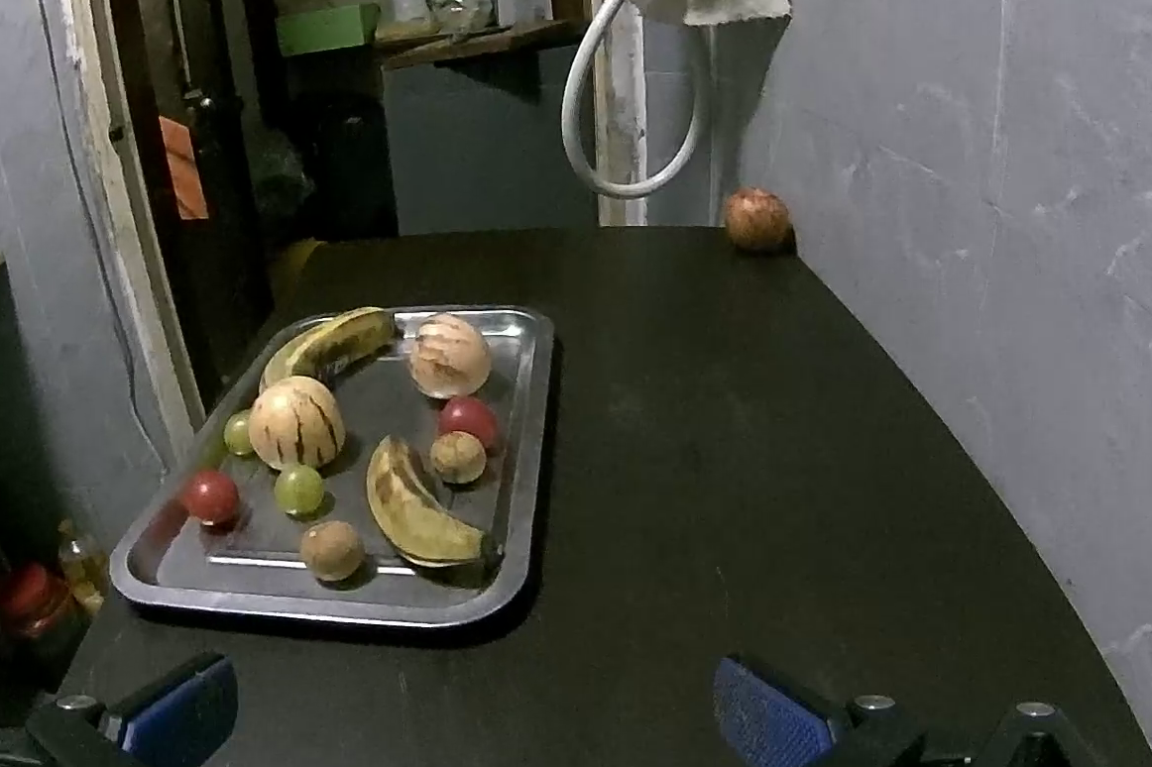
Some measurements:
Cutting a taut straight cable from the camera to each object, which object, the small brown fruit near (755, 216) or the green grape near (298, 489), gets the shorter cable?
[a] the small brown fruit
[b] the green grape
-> [b]
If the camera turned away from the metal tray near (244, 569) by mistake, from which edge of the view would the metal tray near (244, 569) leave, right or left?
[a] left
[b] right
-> [a]
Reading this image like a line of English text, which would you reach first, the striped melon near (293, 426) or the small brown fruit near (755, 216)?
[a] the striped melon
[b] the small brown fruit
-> [a]
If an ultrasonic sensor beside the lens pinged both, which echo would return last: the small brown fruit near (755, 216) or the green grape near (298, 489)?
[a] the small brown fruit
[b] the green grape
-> [a]
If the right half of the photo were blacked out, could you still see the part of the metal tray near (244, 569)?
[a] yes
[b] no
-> [a]
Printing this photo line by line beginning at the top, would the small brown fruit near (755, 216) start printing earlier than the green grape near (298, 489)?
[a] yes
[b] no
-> [a]
